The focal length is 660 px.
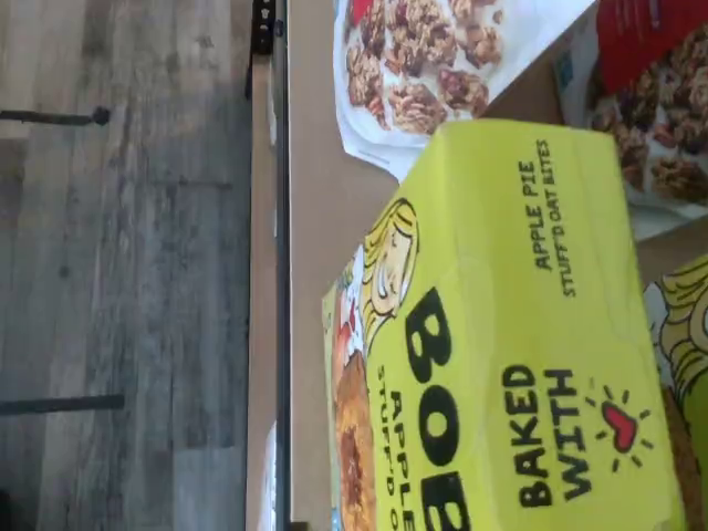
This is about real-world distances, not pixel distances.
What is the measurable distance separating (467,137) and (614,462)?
0.081 metres

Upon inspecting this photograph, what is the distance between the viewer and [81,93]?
3.653 feet

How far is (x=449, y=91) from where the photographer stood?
263 millimetres

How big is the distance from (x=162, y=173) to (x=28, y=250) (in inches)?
9.15

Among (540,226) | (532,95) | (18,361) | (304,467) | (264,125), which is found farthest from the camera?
(264,125)

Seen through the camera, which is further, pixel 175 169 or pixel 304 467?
pixel 175 169

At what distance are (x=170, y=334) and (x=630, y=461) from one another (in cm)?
92.8

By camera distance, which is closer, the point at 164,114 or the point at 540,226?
the point at 540,226

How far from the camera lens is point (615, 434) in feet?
0.469

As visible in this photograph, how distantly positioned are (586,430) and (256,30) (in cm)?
103.0

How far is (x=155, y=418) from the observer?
95.7 centimetres

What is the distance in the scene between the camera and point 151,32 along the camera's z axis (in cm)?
118.0

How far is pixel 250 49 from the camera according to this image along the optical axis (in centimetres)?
108.9

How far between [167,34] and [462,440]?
119.7 centimetres

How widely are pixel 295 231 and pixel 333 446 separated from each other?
0.342ft

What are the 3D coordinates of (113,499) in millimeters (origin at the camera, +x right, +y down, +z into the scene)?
(-339, 301, 911)

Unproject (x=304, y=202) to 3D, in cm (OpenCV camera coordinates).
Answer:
(-2.8, -3.6, 32.0)

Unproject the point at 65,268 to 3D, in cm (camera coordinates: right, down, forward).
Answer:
(-44.7, -1.4, 100.7)

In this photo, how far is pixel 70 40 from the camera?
114.5cm

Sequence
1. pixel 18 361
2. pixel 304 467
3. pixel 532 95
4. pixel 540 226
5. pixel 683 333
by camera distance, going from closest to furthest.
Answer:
pixel 540 226, pixel 683 333, pixel 304 467, pixel 532 95, pixel 18 361

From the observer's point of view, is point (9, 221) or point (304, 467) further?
point (9, 221)

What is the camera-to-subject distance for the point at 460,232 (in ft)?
0.510

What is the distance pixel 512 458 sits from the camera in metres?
0.138
